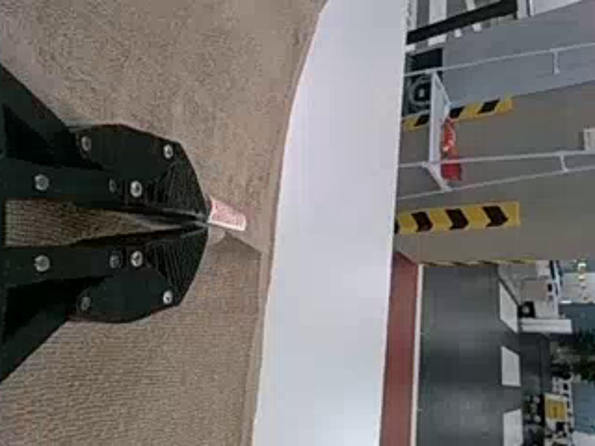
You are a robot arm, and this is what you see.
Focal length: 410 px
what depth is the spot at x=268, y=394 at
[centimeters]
29.4
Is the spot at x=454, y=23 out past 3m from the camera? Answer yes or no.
no
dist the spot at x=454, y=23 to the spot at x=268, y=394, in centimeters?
202.6
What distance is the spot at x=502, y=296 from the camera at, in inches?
241.4
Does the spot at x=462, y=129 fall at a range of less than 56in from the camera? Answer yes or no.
no
